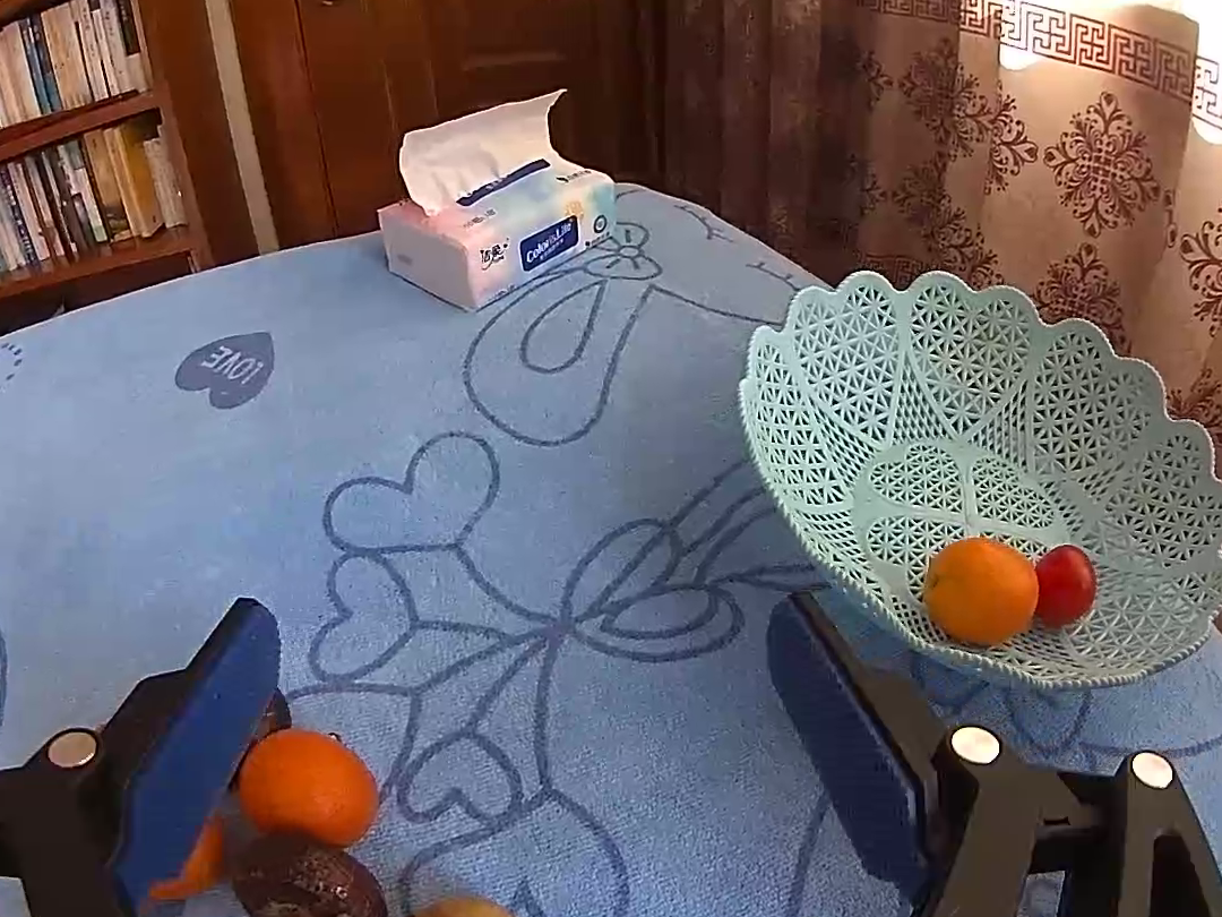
**From the camera's point of view, is the small red tomato or the dark brown fruit at <306, 894> farther away?**
the small red tomato

**What does the tissue pack at <495, 210> measure across, in cm?**
12.9 cm

**Which has the lower depth value, the tissue pack at <495, 210> or the bookshelf at <180, 92>?**
the tissue pack

**What is the direct line distance between the bookshelf at <180, 92> and the small red tomato at <1067, 577>, in cm?**
125.2 cm

